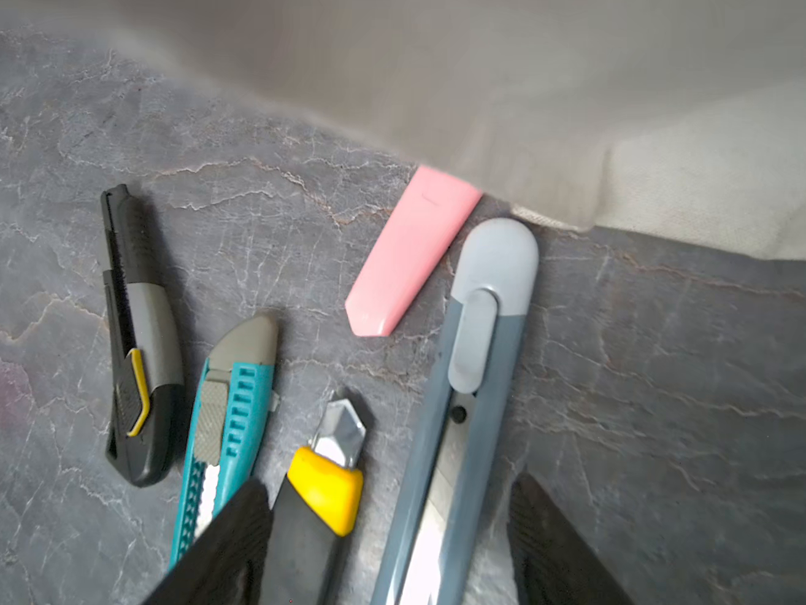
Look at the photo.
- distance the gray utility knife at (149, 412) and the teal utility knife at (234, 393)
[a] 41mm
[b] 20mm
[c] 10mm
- [a] 41mm
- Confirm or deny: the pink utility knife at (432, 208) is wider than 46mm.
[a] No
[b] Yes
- [a] No
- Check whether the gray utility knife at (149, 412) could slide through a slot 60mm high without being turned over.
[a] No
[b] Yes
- [b] Yes
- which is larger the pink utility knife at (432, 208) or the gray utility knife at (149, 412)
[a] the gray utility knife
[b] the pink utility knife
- [a] the gray utility knife
